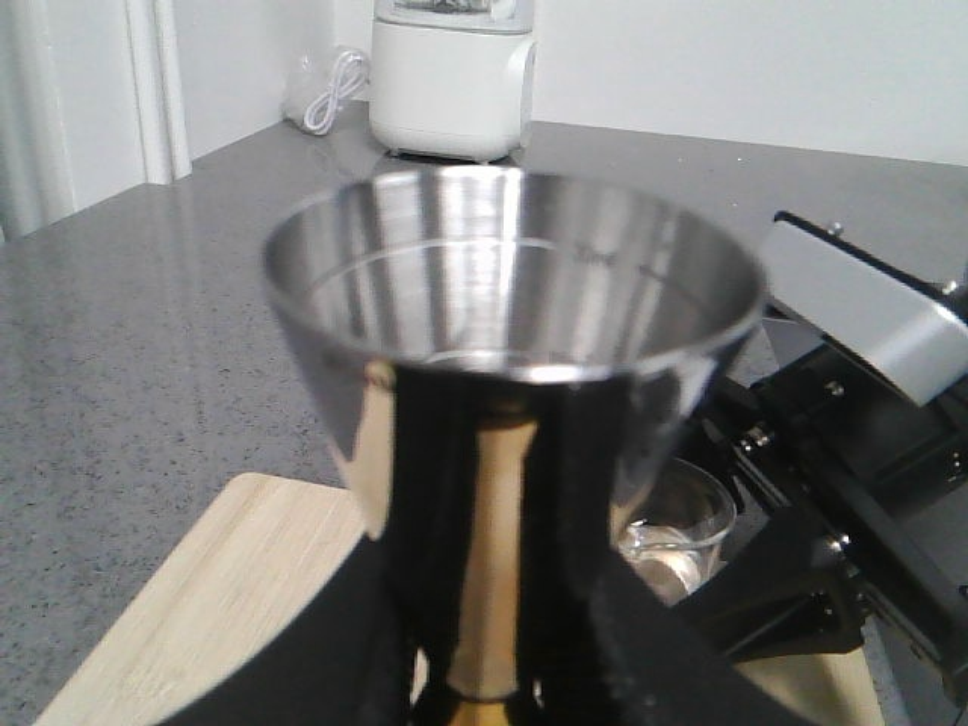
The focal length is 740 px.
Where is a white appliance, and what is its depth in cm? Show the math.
Location: (451, 71)
Edges: (371, 80), (531, 80)
Apparent size = 531 - 371 = 160 px
True size: about 20.5 cm
Distance = focal length * true size / apparent size = 740 * 20.5 / 160 = 94.8 cm
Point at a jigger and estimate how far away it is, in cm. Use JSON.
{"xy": [508, 336], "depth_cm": 10.4}
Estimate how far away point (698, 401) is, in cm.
6.6
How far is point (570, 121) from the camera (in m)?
1.293
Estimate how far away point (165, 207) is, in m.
0.738
